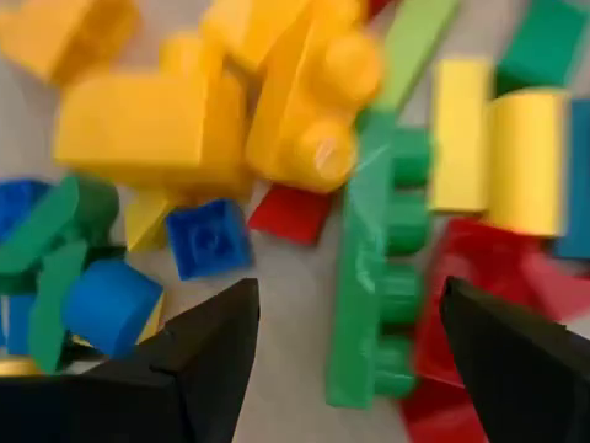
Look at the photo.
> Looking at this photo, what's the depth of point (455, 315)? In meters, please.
about 0.095 m
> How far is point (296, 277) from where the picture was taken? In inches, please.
about 8.0 in
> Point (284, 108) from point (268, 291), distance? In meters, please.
about 0.095 m
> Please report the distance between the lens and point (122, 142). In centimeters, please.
about 16.2 cm
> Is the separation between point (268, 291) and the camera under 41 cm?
yes
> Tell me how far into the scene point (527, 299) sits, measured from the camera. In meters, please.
about 0.159 m
